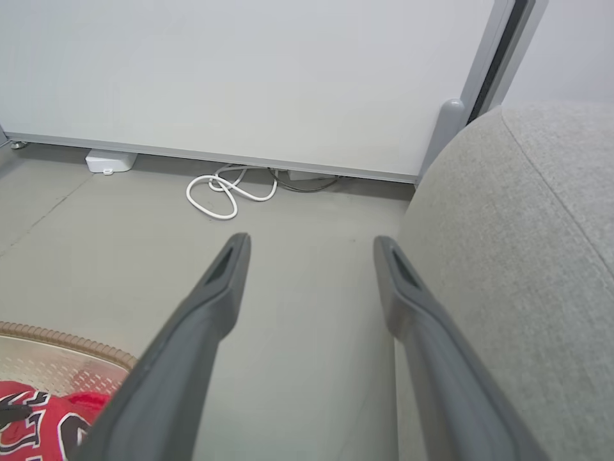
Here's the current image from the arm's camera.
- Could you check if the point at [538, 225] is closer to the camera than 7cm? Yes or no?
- no
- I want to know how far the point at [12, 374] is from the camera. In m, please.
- 0.325m
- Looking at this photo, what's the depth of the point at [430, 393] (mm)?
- 63mm
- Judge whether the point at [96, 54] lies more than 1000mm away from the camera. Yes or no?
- no
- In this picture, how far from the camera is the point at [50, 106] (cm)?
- 63.4cm
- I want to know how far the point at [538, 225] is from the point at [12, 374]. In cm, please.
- 49.5cm
